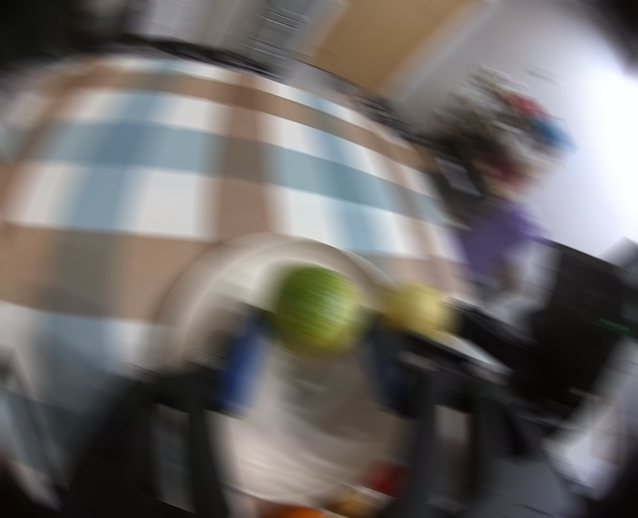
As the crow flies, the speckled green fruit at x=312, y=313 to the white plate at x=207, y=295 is 75mm.
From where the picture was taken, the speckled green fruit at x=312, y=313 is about 104mm away.
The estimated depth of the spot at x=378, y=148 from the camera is 404mm.
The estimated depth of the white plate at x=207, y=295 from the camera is 142mm.
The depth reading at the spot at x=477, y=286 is 1273mm.
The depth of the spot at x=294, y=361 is 165mm.
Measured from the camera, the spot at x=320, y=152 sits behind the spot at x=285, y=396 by 153mm.
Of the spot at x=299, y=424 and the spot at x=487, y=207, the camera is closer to the spot at x=299, y=424.
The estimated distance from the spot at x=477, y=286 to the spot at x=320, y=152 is 1455mm.
